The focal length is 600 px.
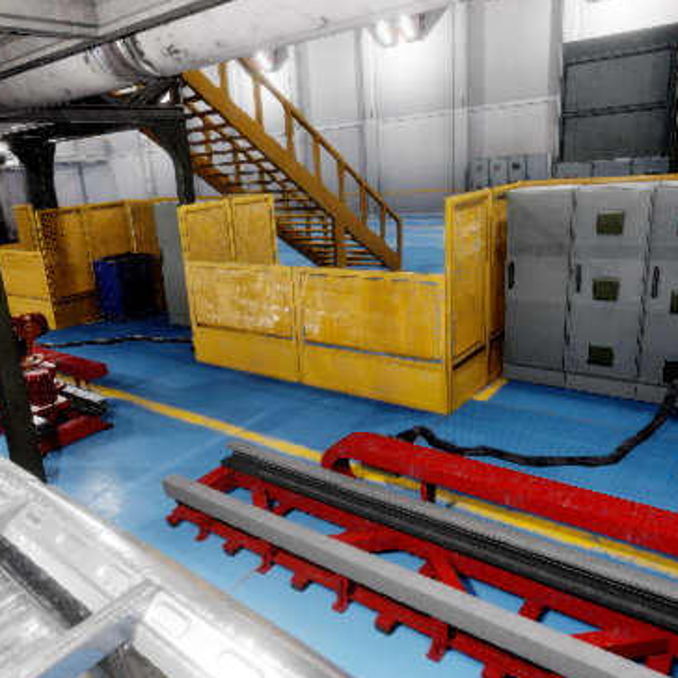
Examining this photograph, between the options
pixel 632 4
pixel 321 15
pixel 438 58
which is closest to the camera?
pixel 321 15

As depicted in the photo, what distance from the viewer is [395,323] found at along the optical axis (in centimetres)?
658

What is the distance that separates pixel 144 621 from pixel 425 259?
1492cm

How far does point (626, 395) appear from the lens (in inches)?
263

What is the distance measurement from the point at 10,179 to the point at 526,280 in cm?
4725

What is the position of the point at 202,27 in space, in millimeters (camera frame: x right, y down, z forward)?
(-645, -1449, 2717)

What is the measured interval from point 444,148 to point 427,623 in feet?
77.2

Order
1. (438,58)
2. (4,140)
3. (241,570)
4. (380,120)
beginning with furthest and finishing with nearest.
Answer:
(380,120) → (438,58) → (4,140) → (241,570)

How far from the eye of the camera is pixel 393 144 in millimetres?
25974

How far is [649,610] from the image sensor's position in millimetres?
3314

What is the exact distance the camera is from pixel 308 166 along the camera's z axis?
94.5 feet

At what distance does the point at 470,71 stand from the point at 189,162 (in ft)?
59.9

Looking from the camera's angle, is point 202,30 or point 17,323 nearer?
point 202,30

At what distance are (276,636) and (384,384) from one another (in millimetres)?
5765

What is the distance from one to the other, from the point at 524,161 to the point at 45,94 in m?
21.3

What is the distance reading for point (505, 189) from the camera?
22.8ft

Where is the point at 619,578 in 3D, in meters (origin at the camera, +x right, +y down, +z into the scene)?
(1.51, 1.31, 3.44)

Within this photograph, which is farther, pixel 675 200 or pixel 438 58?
pixel 438 58

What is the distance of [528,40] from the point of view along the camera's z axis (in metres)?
22.0

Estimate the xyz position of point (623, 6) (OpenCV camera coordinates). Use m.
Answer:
(8.99, -10.69, 20.23)

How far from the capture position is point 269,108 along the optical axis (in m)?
29.2

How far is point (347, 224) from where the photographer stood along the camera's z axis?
40.2ft

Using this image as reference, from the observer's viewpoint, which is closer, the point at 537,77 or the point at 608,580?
the point at 608,580
